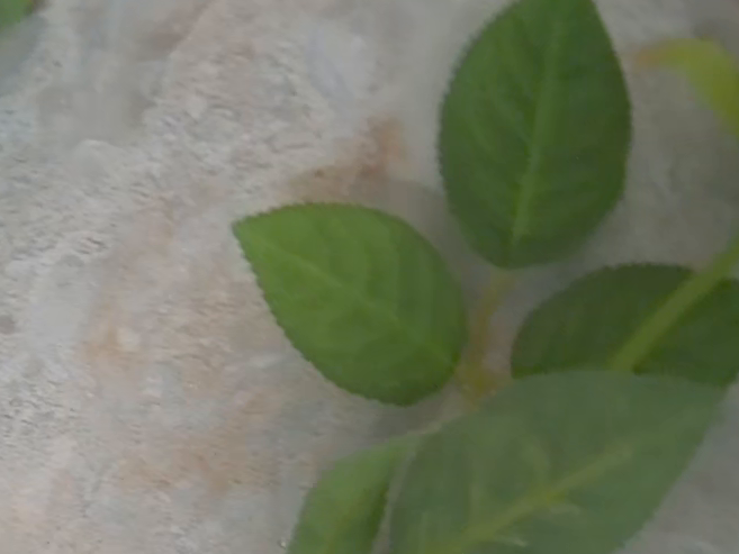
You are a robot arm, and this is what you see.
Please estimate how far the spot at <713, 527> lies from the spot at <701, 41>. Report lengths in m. 0.100
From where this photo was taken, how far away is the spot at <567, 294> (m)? 0.179
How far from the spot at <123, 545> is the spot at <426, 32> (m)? 0.141
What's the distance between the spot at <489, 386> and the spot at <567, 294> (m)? 0.025
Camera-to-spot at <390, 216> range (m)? 0.177
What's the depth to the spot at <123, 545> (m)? 0.182
